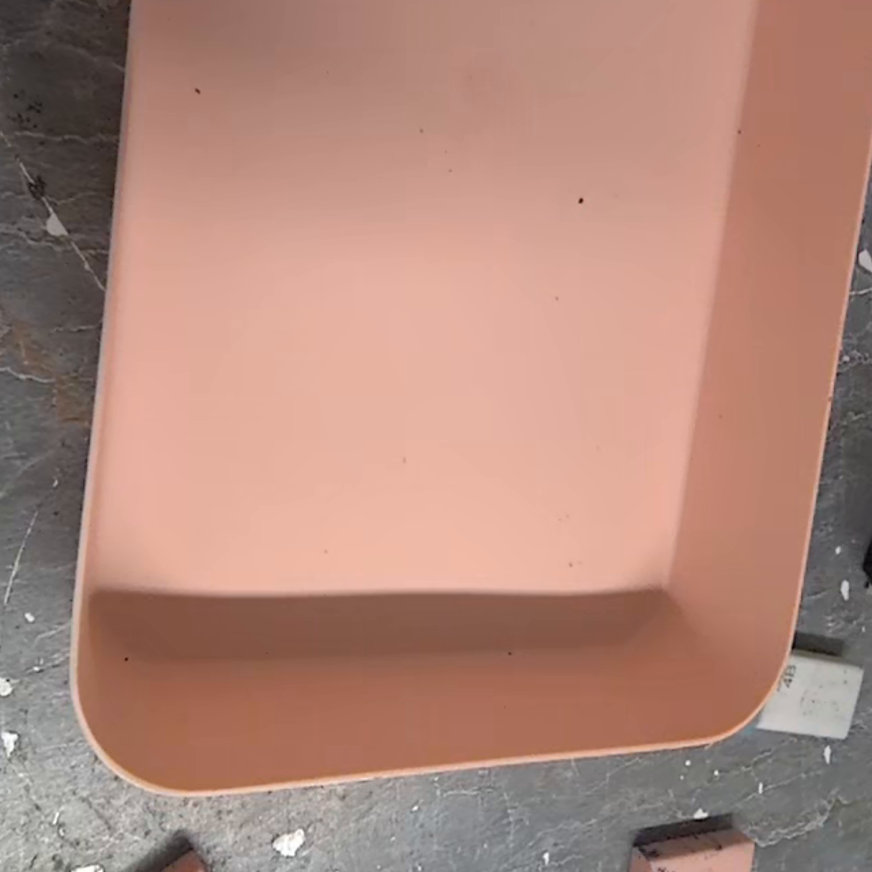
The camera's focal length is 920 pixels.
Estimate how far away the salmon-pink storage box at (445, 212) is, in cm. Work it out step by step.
True span ≈ 17.6 cm
Opposite edges: (118, 183), (852, 250)
Span in pixels = √((852 − 118)² + (250 − 183)²) = 737 px
Depth = focal length × true span ÷ span in pixels = 920 × 17.6 ÷ 737 = 22.0 cm
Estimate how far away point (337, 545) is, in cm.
22.5
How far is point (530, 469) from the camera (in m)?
0.245
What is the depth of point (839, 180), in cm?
22.9
